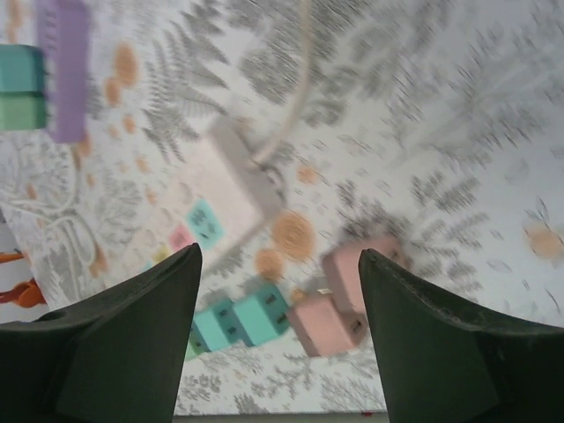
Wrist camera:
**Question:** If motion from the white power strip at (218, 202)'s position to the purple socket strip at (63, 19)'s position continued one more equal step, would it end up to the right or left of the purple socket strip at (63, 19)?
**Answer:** left

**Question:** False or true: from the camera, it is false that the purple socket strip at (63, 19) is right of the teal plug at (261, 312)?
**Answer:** true

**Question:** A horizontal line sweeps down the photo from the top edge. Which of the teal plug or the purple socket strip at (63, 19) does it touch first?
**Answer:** the purple socket strip

